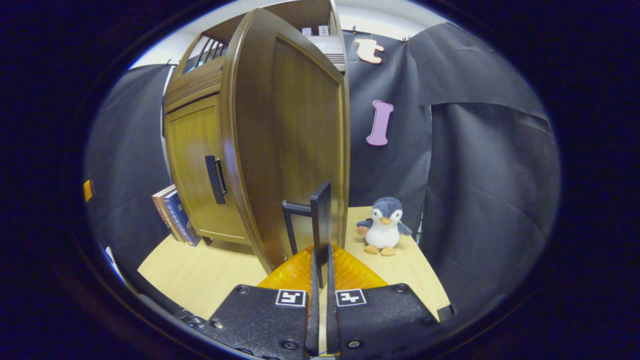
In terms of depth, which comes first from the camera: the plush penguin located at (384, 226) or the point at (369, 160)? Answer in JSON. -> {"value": "plush penguin located at (384, 226)"}
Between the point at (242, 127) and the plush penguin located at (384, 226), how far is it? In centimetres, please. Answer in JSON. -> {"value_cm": 31.5}
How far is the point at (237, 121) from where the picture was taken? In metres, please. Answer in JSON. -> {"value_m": 0.079}
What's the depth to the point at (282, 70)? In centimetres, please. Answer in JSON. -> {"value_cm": 9.8}
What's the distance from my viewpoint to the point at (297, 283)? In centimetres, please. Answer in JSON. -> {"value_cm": 7.9}
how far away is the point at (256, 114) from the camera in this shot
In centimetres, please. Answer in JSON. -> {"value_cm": 9.2}
